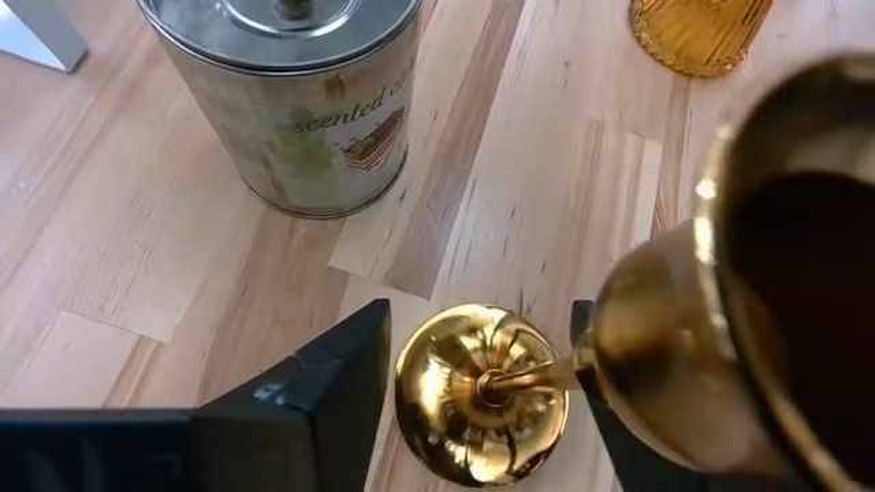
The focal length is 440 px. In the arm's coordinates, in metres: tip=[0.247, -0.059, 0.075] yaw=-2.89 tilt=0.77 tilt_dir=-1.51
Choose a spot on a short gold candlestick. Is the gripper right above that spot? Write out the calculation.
Short gold candlestick: at (481, 394)
Where the gripper would land: (435, 368)
Gap right in the picture ≈ 0.017 m
Gap up in the picture ≈ -0.010 m
Picture right, in the arm's axes = (cos(yaw), sin(yaw)) = (cos(-2.89), sin(-2.89)) = (-0.969, -0.249)
Picture up, in the arm's axes = (-sin(yaw), cos(yaw)) = (0.249, -0.969)
Move = gap right × picture right + gap up × picture up = 0.017 × (-0.969, -0.249) + (-0.010) × (0.249, -0.969) = (-0.019, 0.005) m
Target = tip + move = (0.247, -0.059) + (-0.019, 0.005) = (0.228, -0.054) m
Distance to move = √((-0.019)² + 0.005²) = 0.01965 m
Lined up (within 0.02 m)? 0.01965 < 0.02, so yes
